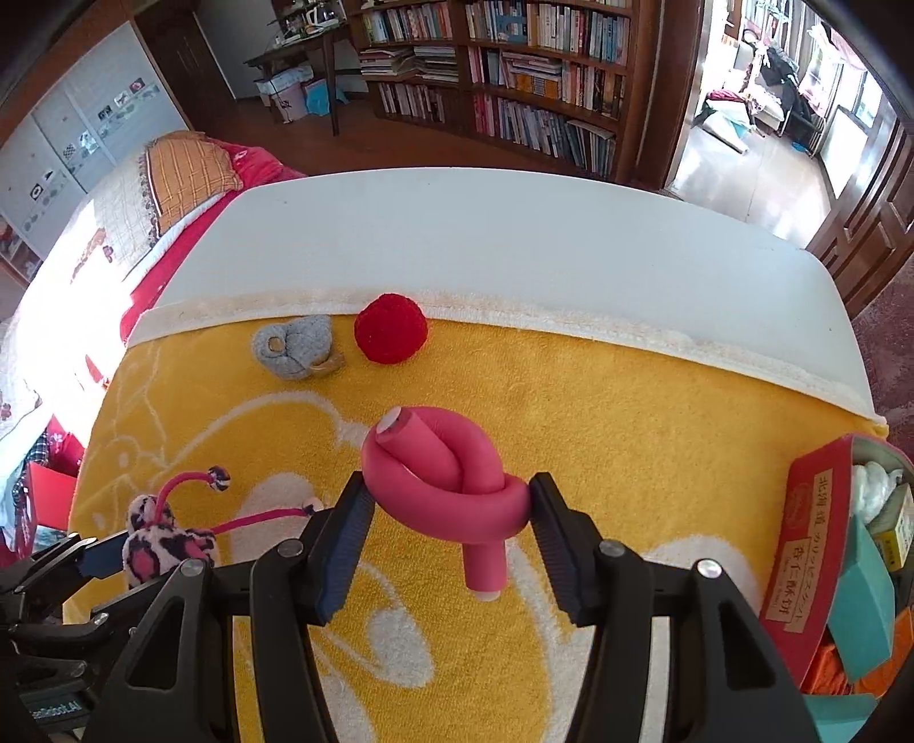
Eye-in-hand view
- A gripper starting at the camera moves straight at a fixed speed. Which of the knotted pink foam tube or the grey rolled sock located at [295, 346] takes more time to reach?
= the grey rolled sock
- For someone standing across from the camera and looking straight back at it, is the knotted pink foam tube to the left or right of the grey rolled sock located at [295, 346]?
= left
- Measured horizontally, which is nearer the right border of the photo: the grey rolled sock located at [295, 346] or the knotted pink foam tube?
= the knotted pink foam tube
